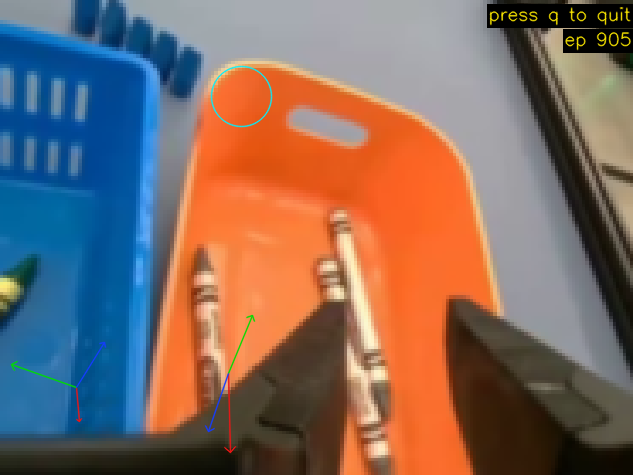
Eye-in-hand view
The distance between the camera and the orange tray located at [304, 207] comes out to 0.239 m.
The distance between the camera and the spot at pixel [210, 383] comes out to 0.175 m.
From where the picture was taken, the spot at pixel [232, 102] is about 0.192 m away.
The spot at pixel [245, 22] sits 0.300 m from the camera.
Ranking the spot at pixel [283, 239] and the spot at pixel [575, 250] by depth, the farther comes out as the spot at pixel [575, 250].
